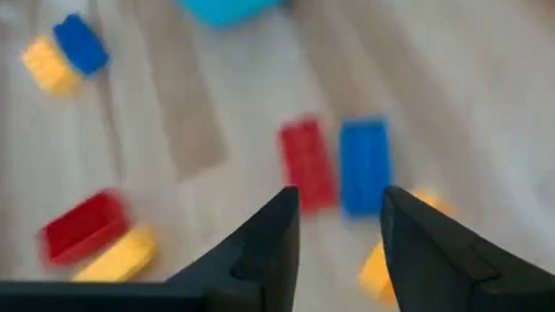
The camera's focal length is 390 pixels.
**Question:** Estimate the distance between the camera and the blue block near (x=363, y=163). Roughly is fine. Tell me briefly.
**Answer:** The depth is 10 inches.

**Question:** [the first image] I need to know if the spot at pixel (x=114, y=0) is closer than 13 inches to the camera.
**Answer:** no

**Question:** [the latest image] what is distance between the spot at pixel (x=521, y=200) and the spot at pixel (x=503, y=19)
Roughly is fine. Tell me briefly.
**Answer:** I'd say 6 inches.

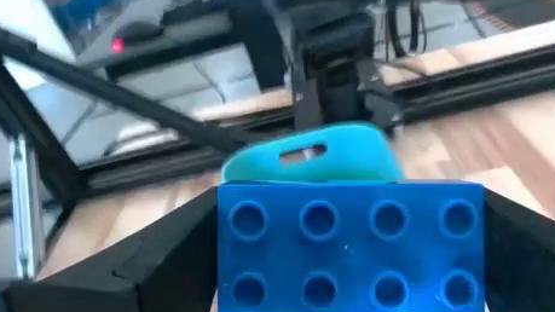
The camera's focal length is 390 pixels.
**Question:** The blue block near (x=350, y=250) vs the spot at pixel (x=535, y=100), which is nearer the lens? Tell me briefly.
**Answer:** It looks like the blue block near (x=350, y=250) is nearer.

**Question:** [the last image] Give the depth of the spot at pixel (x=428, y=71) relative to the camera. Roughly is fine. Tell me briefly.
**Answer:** Depth: 21 inches.

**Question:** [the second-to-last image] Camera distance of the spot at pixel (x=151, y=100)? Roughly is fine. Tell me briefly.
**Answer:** Maybe 14 inches.

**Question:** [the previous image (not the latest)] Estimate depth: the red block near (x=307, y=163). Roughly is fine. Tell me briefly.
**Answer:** The red block near (x=307, y=163) sits about 11 inches away.

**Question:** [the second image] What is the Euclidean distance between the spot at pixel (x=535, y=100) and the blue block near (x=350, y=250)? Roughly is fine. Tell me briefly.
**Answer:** Close to 18 inches.

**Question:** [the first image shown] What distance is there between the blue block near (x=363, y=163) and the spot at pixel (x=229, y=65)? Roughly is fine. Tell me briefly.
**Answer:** Just about 6 inches.

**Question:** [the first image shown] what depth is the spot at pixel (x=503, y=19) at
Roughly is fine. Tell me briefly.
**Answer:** Depth: 11 inches.

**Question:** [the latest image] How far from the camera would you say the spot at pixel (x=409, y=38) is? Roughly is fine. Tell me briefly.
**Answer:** It's about 52 inches away.

